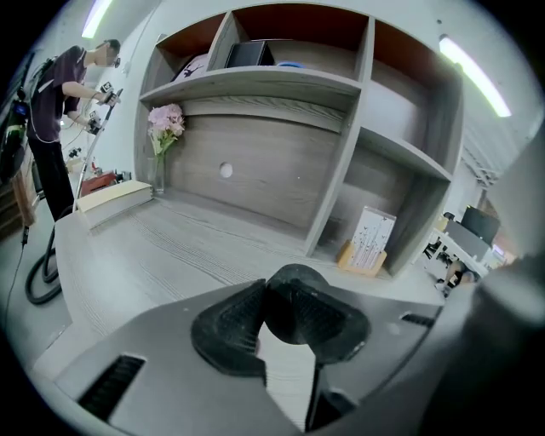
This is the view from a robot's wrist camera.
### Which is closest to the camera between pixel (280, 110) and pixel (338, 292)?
pixel (338, 292)

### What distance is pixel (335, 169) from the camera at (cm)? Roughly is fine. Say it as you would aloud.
twenty-three centimetres

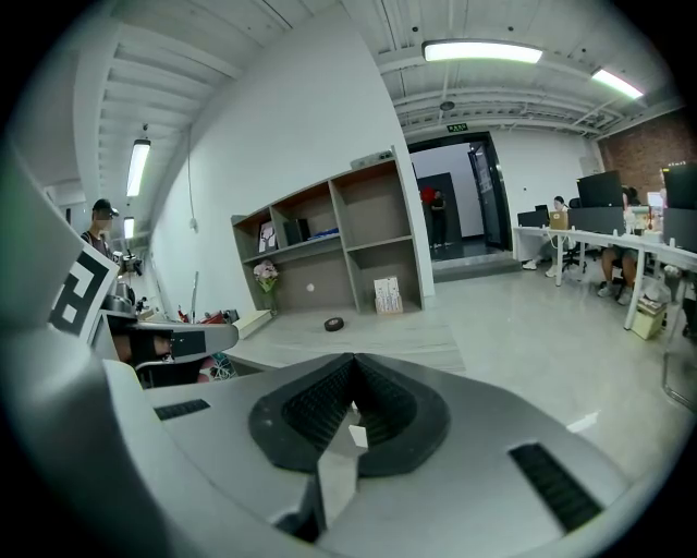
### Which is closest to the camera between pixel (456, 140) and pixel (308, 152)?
pixel (308, 152)

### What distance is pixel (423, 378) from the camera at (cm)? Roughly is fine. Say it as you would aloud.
seven centimetres

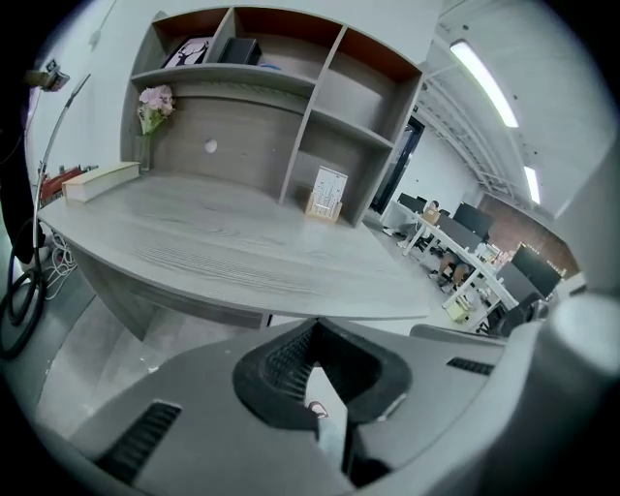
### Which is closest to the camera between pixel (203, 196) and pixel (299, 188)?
pixel (203, 196)

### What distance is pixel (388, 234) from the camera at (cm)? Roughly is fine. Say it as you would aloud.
three hundred seventeen centimetres

